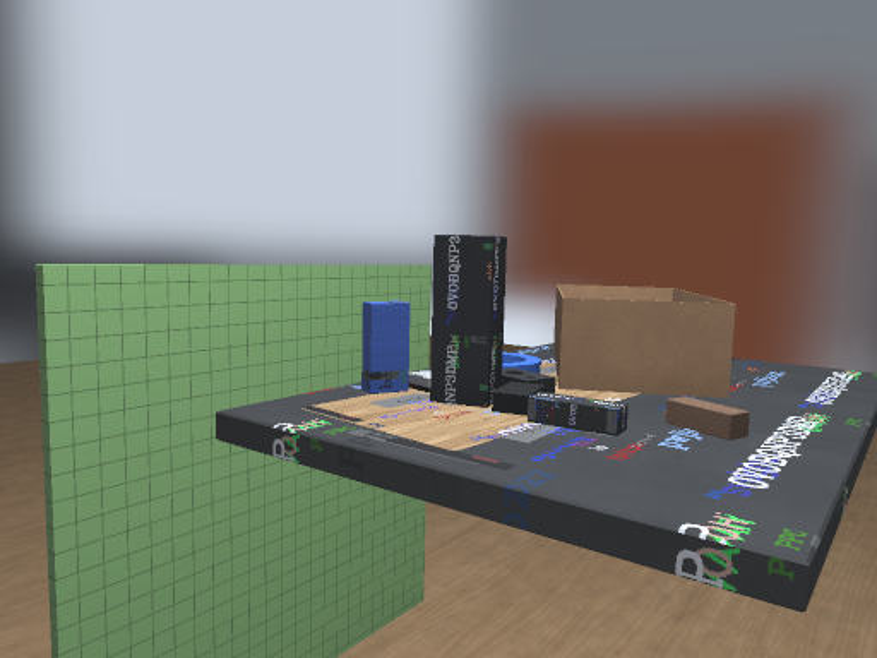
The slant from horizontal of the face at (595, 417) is 90°.
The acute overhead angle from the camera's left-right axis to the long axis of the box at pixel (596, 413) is 32°.
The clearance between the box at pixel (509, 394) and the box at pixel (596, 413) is 0.3 inches.
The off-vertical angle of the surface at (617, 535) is 0°.
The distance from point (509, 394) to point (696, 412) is 6.9 inches.
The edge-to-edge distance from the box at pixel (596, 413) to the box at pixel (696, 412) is 2.2 inches.
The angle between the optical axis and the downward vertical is 84°.
